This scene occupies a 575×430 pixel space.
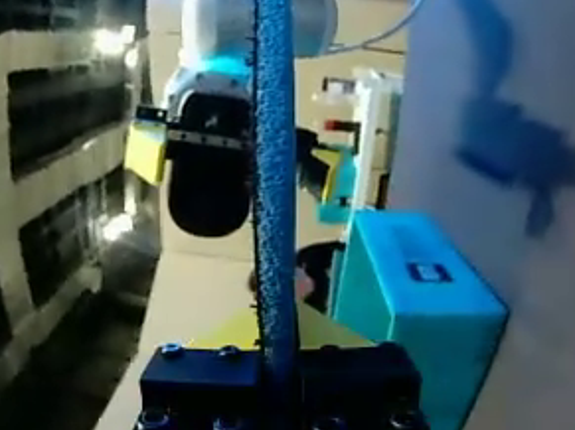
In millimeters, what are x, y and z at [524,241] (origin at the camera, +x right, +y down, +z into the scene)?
(258, 38, 406)

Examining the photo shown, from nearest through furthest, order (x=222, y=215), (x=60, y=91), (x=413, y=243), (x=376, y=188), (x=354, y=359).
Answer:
(x=354, y=359)
(x=222, y=215)
(x=413, y=243)
(x=376, y=188)
(x=60, y=91)

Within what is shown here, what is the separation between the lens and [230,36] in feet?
1.286

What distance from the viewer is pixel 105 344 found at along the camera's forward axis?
519.6 centimetres

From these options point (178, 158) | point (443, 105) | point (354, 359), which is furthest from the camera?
point (443, 105)

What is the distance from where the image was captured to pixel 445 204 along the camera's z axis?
2.158ft

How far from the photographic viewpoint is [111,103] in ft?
17.582

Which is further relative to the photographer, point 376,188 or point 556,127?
point 376,188

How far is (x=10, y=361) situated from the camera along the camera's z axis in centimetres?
401.3

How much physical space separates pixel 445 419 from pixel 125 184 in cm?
632.9

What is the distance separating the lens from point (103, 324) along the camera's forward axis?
540.1cm

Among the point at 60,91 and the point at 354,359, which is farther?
the point at 60,91

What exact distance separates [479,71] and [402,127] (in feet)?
1.415

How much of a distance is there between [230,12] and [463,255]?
0.451 metres

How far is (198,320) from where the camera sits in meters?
2.712

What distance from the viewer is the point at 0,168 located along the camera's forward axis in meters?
3.734

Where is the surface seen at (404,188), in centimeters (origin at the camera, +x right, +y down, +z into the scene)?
(26.0, -5.5, 90.9)

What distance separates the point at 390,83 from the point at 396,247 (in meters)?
1.365

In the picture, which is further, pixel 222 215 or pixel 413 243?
pixel 413 243

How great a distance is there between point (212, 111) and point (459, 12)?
1.721 ft

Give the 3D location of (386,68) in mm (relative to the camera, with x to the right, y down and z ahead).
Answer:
(554, -804, 2170)

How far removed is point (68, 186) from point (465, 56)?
5.275m

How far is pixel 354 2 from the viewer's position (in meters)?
1.986
